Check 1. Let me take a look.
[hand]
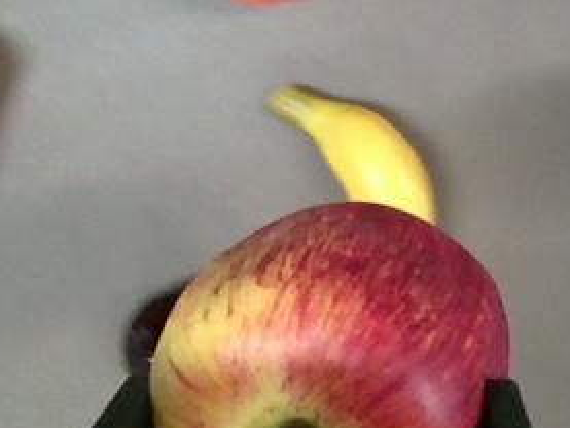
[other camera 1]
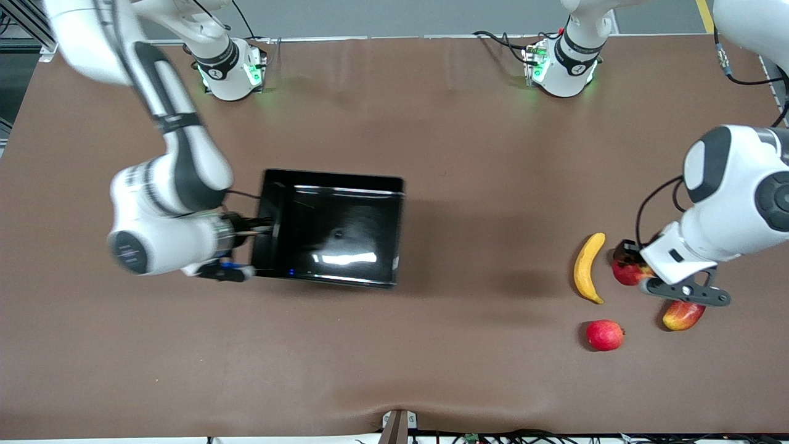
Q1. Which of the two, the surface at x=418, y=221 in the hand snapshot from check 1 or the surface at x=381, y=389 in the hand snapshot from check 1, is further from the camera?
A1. The surface at x=418, y=221 in the hand snapshot from check 1

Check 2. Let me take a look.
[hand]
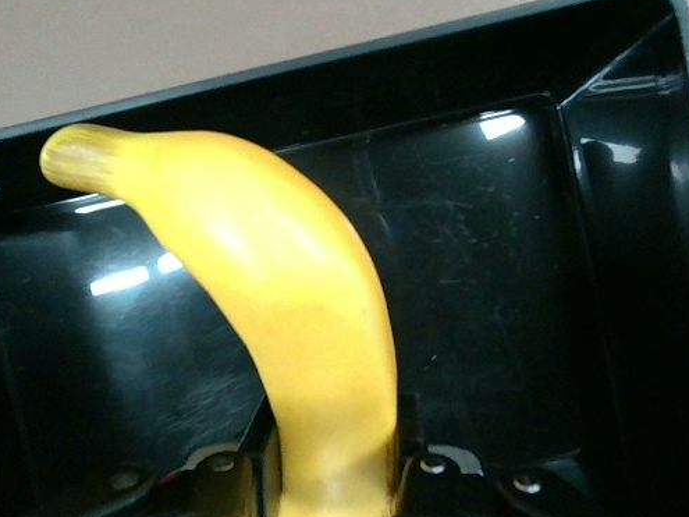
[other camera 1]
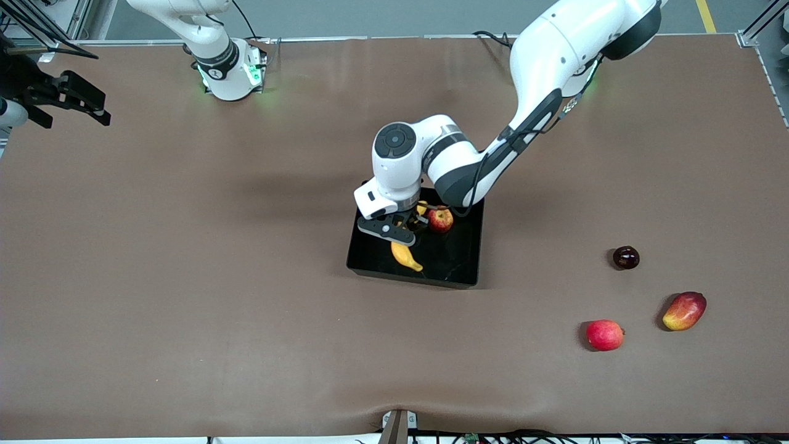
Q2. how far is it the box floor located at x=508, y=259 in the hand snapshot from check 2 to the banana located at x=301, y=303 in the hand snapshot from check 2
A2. 153 mm

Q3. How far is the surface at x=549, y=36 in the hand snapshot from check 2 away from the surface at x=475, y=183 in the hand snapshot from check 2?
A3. 85 mm

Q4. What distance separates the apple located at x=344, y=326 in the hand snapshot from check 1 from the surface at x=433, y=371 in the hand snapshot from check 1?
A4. 16 mm

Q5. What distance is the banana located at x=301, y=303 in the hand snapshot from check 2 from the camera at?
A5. 132 mm

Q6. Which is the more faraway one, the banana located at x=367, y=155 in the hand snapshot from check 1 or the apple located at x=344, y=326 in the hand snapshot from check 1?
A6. The banana

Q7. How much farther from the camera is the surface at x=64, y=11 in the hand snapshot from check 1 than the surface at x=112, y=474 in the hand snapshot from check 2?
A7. 299 mm

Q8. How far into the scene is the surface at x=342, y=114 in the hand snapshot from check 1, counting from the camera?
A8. 383 mm

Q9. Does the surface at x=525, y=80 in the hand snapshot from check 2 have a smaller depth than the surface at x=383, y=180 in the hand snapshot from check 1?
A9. Yes

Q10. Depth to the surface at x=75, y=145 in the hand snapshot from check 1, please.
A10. 433 mm

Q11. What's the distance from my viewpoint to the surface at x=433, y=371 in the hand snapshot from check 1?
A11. 131 mm

